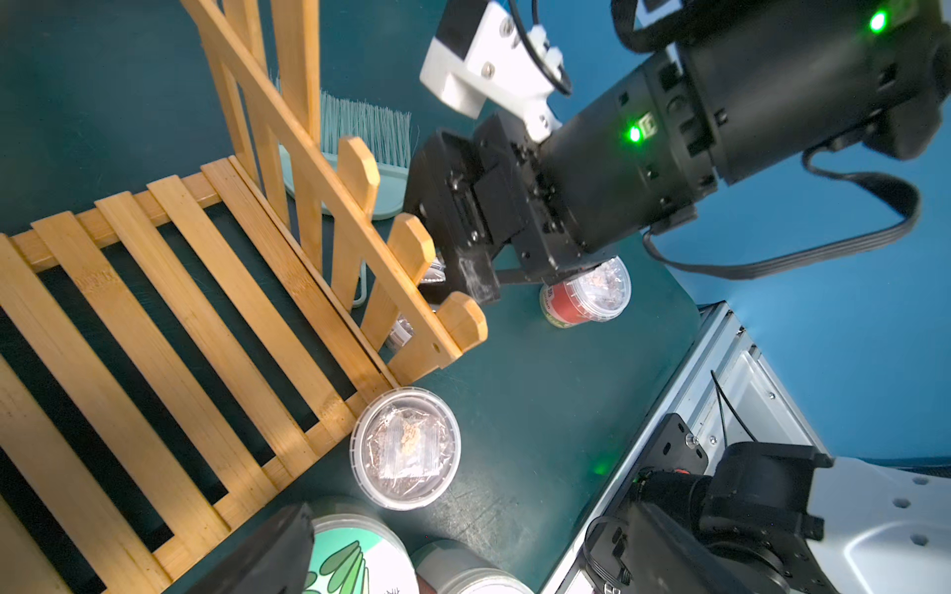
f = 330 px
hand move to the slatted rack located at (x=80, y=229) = Left 24.0 cm, up 4.4 cm, forward 14.7 cm.
